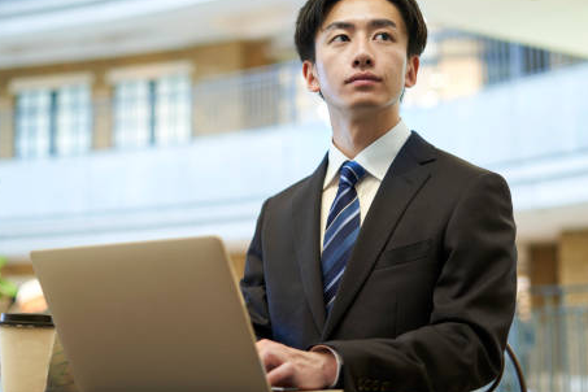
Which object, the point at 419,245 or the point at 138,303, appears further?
the point at 419,245

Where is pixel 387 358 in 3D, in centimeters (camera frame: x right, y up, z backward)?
(15, -26, -148)

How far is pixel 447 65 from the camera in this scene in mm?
14623

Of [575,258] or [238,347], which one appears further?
[575,258]

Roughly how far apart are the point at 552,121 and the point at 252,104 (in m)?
5.34

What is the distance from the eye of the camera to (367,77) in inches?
73.2

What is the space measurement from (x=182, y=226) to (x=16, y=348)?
1284cm

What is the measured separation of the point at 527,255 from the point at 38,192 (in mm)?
8824

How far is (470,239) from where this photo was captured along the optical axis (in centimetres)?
170

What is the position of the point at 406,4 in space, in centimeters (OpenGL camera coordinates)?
(24, 41, -197)

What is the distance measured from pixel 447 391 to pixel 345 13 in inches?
31.7

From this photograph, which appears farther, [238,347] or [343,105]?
[343,105]

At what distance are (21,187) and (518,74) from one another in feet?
26.4

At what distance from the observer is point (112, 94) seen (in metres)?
16.9

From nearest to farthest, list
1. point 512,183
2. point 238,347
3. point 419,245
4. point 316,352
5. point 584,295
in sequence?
point 238,347, point 316,352, point 419,245, point 512,183, point 584,295

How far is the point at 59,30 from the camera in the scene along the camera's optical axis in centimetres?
1538

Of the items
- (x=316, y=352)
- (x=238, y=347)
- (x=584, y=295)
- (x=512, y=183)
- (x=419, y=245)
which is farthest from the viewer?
(x=584, y=295)

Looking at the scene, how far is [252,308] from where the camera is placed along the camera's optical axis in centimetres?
200

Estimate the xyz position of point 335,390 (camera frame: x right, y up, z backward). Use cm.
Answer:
(6, -30, -144)

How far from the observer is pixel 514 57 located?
12417 mm

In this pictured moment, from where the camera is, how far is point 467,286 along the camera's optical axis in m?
1.66

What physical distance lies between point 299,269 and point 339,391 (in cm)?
48

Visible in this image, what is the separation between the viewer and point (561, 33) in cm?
655
